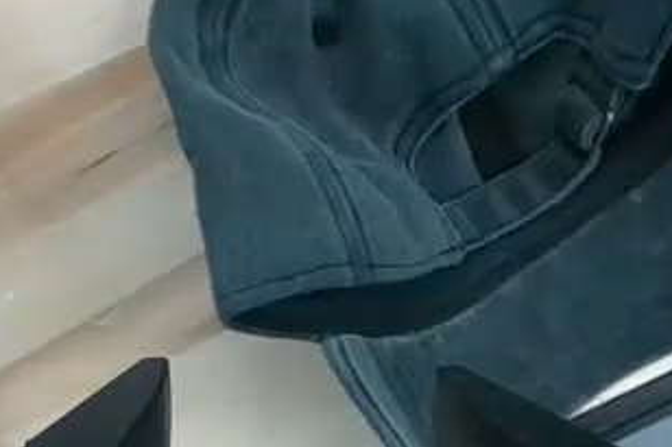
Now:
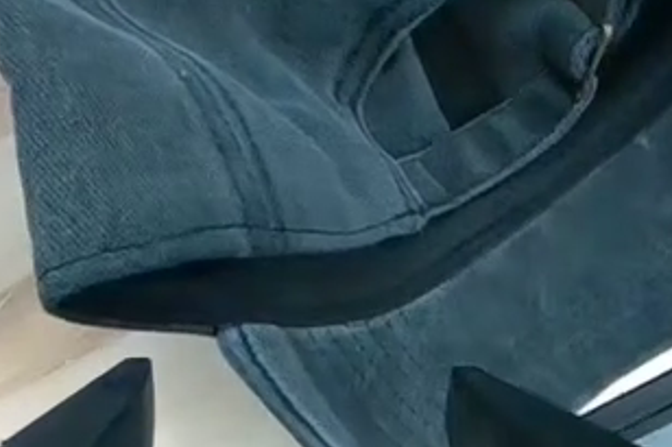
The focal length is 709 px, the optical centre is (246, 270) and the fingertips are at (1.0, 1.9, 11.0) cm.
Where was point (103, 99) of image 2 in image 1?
[258, 172]
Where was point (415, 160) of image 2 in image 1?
[455, 205]
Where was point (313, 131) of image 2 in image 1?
[380, 184]
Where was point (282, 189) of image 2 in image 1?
[369, 235]
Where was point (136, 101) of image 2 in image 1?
[278, 173]
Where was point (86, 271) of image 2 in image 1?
[253, 296]
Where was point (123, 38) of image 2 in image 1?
[262, 122]
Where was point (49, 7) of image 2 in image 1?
[209, 99]
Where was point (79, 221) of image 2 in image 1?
[248, 260]
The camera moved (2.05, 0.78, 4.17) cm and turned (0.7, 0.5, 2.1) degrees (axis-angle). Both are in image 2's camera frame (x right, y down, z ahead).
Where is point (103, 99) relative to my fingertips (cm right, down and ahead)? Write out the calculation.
Same point in image 1: (258, 172)
Lens distortion: small
Without the rotation = (258, 172) rotated by (-0.7, -0.5, -2.1) degrees = (248, 181)
Parallax in x = 248 − 103 = 145 px
Pixels from centre = 248 − 246 = 2 px
Depth = (focal length × move right − pixels from centre × move ahead) / parallax = (709 × 2.05 − 2 × 4.17) / 145 = (1453.45 − 8.34) / 145 = 1445.11 / 145 = 10.0 cm
Right of the camera = (x − centre x) × depth / focal length = (103 − 246) × 10.0 / 709 = -2.0 cm
Down from the camera = (y − centre y) × depth / focal length = (99 − 270) × 10.0 / 709 = -2.4 cm
From the fingertips = (right, down, depth) − fingertips = (-2.0, -2.4, 10.0) − (1.0, 1.9, 11.0) = (-3.0, -4.3, -1.0) cm
Between the fingers? no
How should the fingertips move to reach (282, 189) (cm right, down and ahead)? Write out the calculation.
Same point in image 1: (369, 235)
Lens distortion: small
Without the rotation = (369, 235) rotated by (-0.7, -0.5, -2.1) degrees = (361, 239)
Parallax in x = 361 − 282 = 79 px
Pixels from centre = 361 − 246 = 115 px
Depth = (focal length × move right − pixels from centre × move ahead) / parallax = (709 × 2.05 − 115 × 4.17) / 79 = (1453.45 − 479.55) / 79 = 973.9 / 79 = 12.3 cm
Right of the camera = (x − centre x) × depth / focal length = (282 − 246) × 12.3 / 709 = 0.6 cm
Down from the camera = (y − centre y) × depth / focal length = (189 − 270) × 12.3 / 709 = -1.4 cm
From the fingertips = (right, down, depth) − fingertips = (0.6, -1.4, 12.3) − (1.0, 1.9, 11.0) = (-0.4, -3.3, 1.3) cm
Between the fingers? no
